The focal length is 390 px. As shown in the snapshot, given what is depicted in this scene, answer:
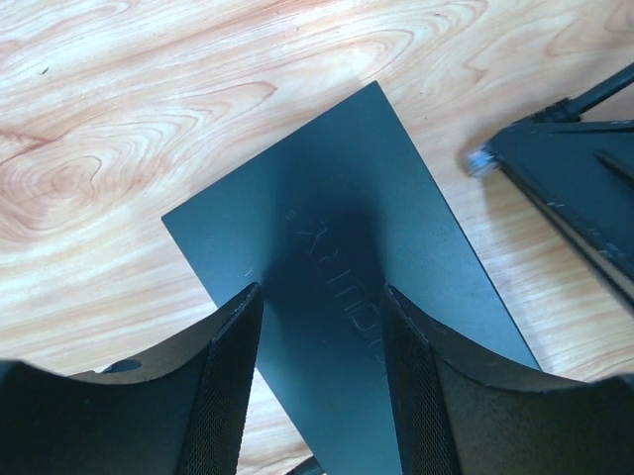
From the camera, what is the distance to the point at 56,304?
190 millimetres

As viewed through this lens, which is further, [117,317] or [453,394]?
[117,317]

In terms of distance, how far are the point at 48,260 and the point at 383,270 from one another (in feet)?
0.532

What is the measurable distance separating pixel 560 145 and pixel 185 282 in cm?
16.6

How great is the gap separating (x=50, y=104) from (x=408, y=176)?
16.6 cm

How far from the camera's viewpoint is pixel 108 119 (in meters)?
0.175

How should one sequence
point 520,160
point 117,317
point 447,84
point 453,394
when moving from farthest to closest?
point 117,317, point 447,84, point 520,160, point 453,394

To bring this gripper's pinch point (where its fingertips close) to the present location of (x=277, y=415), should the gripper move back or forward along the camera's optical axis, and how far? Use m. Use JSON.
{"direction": "forward", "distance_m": 0.040}

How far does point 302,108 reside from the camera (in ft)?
0.554

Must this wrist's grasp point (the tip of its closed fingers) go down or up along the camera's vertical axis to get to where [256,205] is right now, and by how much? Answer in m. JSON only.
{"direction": "up", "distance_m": 0.034}

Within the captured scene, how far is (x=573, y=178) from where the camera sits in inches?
5.18

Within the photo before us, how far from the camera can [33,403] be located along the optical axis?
0.120ft

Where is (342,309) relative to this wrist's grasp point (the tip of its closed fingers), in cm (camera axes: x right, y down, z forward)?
(0.8, 0.7, 0.5)

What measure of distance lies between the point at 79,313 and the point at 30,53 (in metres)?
0.122

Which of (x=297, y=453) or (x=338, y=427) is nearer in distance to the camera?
(x=338, y=427)

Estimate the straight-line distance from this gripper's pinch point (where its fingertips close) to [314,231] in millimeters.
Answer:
24

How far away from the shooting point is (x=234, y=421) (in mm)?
102

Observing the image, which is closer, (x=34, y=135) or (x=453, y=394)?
(x=453, y=394)

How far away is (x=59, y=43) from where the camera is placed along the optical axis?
0.564 feet

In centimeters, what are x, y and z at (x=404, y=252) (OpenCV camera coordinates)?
(3.1, 0.5, 14.9)

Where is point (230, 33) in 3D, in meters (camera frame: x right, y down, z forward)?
(-0.041, -0.090, 0.166)

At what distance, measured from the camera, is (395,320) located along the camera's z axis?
0.388ft

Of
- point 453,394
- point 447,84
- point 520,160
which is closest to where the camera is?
point 453,394

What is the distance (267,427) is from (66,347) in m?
0.109

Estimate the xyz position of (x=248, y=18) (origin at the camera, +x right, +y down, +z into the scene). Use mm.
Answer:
(-33, -96, 165)

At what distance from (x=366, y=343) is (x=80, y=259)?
0.466 ft

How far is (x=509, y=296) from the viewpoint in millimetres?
174
